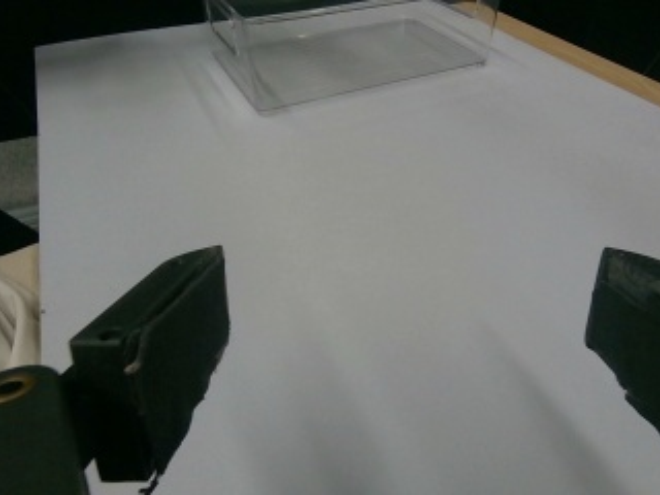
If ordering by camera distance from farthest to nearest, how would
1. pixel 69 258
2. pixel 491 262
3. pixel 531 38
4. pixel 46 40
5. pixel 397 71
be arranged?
pixel 46 40
pixel 531 38
pixel 397 71
pixel 69 258
pixel 491 262

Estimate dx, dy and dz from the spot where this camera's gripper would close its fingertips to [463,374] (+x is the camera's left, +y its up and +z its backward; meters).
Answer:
(-0.045, -0.053, -0.095)

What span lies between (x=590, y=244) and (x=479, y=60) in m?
0.268

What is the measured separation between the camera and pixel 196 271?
83 mm

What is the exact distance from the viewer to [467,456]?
0.590 feet

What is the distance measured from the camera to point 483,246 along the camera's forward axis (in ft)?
0.870

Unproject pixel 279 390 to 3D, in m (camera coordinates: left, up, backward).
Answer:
(0.023, -0.065, -0.207)

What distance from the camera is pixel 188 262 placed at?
8.5 centimetres

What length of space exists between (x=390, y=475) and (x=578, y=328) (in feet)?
0.399

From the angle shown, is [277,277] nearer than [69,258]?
Yes

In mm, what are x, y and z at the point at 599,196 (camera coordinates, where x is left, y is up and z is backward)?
(-185, 35, -294)

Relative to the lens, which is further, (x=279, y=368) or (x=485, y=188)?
(x=485, y=188)

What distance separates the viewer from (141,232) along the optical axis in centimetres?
28.9

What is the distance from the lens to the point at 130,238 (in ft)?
0.937

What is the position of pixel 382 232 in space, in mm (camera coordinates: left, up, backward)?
(-33, 10, -278)

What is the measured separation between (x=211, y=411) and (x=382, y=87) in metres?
0.327

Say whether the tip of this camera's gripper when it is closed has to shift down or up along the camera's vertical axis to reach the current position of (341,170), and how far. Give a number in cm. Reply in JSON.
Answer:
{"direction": "up", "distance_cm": 6.2}

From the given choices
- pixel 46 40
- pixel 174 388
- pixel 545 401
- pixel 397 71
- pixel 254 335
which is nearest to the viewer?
pixel 174 388

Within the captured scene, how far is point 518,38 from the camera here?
19.64 inches

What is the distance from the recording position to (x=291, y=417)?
0.646ft

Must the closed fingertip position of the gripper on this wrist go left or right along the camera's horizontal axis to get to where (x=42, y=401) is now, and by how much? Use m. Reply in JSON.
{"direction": "left", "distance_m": 0.054}

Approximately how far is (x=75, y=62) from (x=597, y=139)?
20.22 inches

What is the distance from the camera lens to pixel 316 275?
0.255 m

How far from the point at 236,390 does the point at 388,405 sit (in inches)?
2.74

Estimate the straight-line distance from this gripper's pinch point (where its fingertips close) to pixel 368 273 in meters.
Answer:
0.143

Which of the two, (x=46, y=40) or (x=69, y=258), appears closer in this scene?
(x=69, y=258)

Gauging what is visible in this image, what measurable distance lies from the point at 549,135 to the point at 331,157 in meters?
0.179
